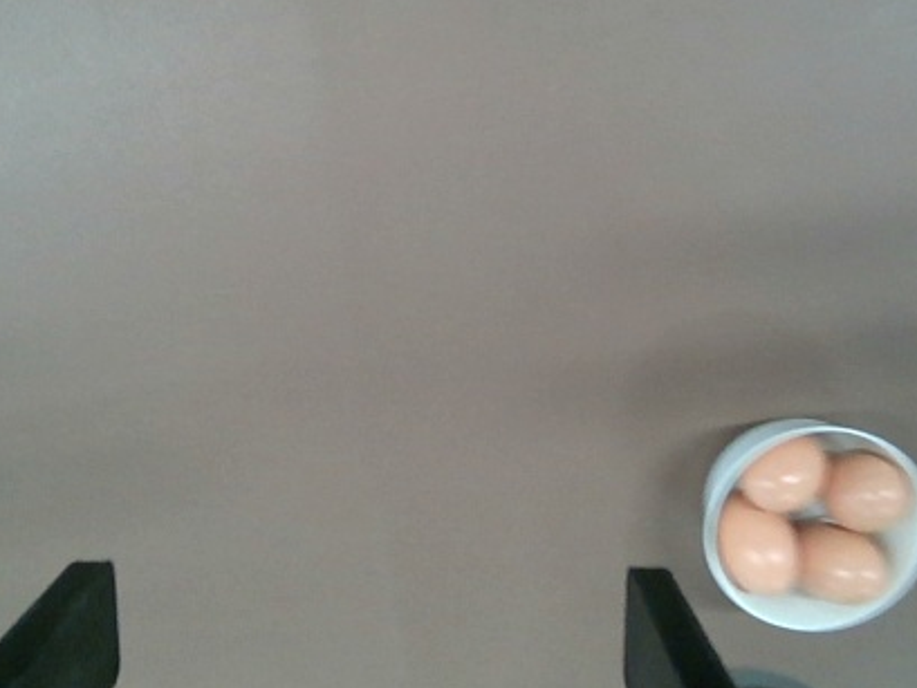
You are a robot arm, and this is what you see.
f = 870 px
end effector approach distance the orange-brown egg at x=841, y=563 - 11 inches
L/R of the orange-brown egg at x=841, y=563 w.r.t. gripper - right
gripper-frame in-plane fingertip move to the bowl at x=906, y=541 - 10 inches right; 5 inches down
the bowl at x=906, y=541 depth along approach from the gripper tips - 11 inches
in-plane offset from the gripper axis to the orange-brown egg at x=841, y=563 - 9 inches right; 5 inches down
